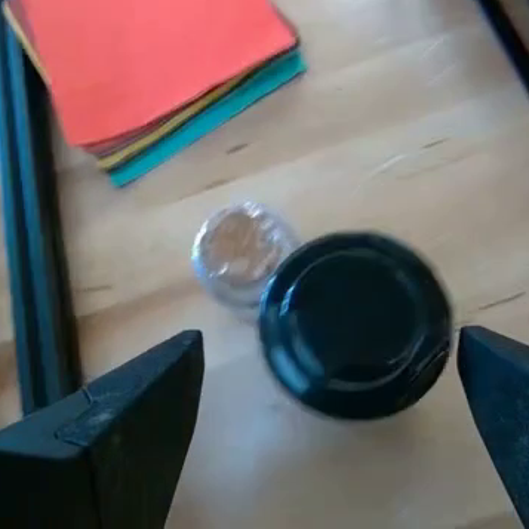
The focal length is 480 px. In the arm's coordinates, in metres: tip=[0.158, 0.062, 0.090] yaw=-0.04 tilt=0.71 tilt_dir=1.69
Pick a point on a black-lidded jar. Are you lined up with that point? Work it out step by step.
Black-lidded jar: at (354, 322)
Spot straight below the gripper: (325, 352)
Error right in the image ≈ 0.007 m
Error up in the image ≈ 0.007 m
Image right, in the arm's axes = (cos(yaw), sin(yaw)) = (cos(-0.04), sin(-0.04)) = (0.999, -0.040)
Image up, in the arm's axes = (-sin(yaw), cos(yaw)) = (0.040, 0.999)
Move = error right × image right + error up × image up = 0.007 × (0.999, -0.040) + 0.007 × (0.040, 0.999) = (0.007, 0.007) m
Target = tip + move = (0.158, 0.062) + (0.007, 0.007) = (0.165, 0.069) m
Length of the move = √(0.007² + 0.007²) = 0.010 m
Lined up (within 0.02 m)? 0.010 < 0.02, so yes
